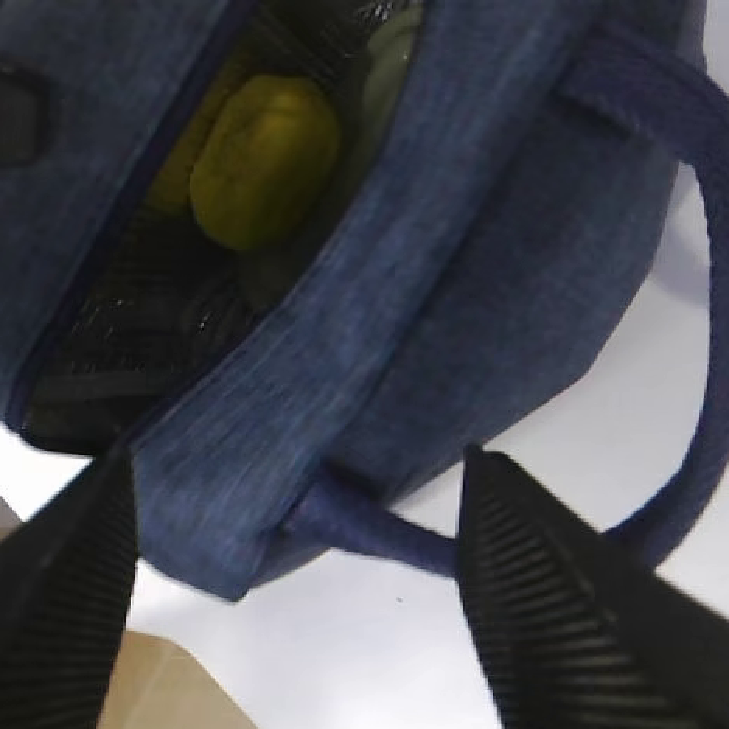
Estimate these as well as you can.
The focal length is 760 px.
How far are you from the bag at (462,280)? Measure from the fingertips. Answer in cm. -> Close to 7.4 centimetres.
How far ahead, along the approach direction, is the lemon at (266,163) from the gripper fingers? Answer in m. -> About 0.179 metres, forward only.
